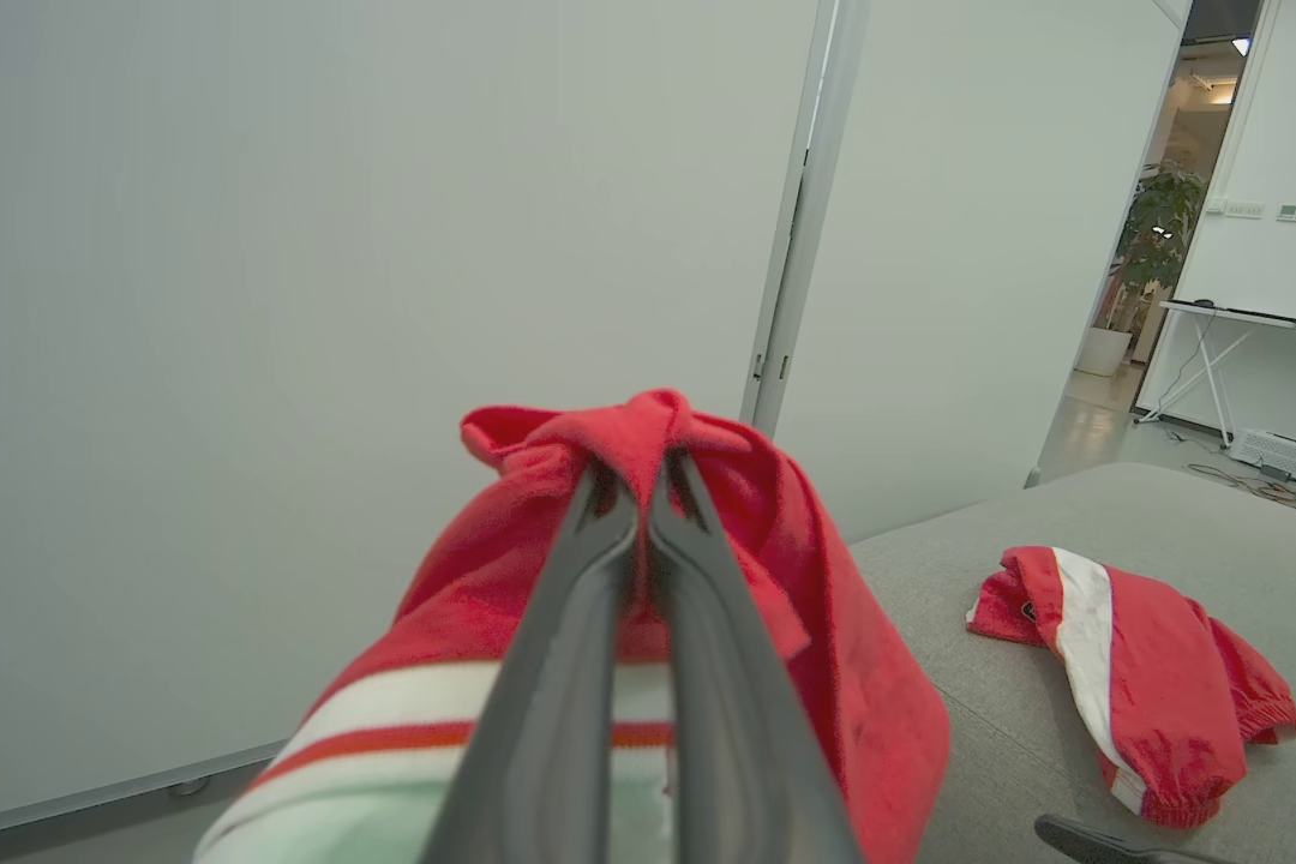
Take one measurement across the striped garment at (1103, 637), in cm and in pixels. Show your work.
Actual size ≈ 21.6 cm
Endpoints: (1016, 547), (1239, 779)
Size in pixels = √((1239 − 1016)² + (779 − 547)²) = 322 px
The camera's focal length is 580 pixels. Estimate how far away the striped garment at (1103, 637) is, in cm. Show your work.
Depth = focal length × actual size ÷ size in pixels = 580 × 21.6 ÷ 322 = 38.9 cm
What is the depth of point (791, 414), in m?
0.87
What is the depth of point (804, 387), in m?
0.87
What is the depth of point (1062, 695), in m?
0.42
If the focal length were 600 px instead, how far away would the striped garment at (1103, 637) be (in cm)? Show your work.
Depth = focal length × actual size ÷ size in pixels = 600 × 21.6 ÷ 322 = 40.2 cm
